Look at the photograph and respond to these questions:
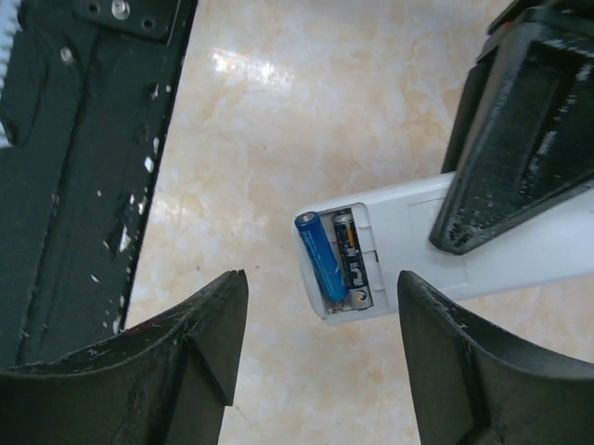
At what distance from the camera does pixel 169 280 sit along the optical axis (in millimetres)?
325

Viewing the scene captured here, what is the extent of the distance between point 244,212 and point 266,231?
0.078 feet

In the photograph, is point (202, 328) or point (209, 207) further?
point (209, 207)

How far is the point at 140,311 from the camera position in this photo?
0.321 m

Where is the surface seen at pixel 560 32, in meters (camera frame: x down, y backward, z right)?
(-0.059, -0.117, 0.081)

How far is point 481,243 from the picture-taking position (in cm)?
14.7

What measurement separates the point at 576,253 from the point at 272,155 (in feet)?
0.794

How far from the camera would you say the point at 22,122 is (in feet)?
1.021

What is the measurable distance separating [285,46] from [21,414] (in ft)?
1.135

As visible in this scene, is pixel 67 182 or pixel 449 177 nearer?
pixel 449 177

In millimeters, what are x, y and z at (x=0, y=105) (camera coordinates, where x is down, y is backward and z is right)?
(-86, -310, -216)

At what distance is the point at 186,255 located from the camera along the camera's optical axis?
1.075ft

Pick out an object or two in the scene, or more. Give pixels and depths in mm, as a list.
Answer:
- black base rail (58, 167): 314 mm
- black battery (350, 260): 169 mm
- remote control (531, 243): 151 mm
- blue battery (320, 257): 167 mm

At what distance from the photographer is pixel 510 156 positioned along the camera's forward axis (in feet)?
0.454

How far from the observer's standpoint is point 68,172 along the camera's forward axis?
0.316 metres

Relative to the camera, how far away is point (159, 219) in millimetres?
326

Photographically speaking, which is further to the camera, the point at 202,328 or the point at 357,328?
the point at 357,328

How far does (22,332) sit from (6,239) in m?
0.068
